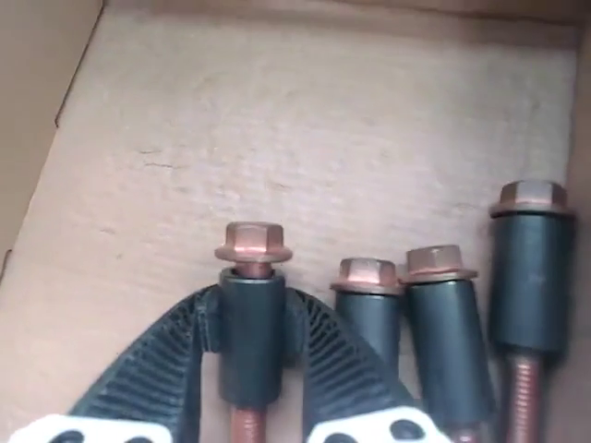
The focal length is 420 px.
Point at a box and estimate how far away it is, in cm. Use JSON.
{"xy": [367, 125], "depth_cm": 15.3}
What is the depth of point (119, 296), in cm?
15.7
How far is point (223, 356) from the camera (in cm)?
11.5
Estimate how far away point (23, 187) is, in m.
0.166
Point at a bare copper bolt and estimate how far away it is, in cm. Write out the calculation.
Position in the image: (366, 276)
Edges: (339, 273), (397, 278)
Apparent size = √((397 - 339)² + (278 - 273)²) = 58 px
Real size ≈ 1.8 cm
Depth = focal length · real size / apparent size = 420 · 1.8 / 58 = 13.0 cm
